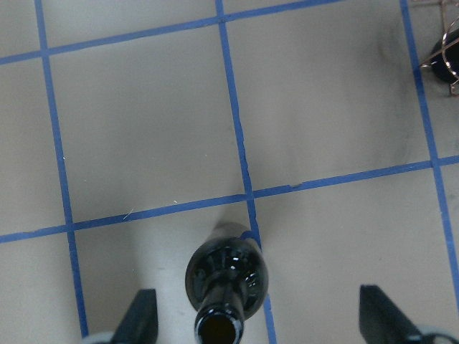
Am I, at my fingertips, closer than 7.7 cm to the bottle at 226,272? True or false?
False.

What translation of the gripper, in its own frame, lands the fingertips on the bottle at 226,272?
1.6 cm left; 2.9 cm down; 9.8 cm forward.

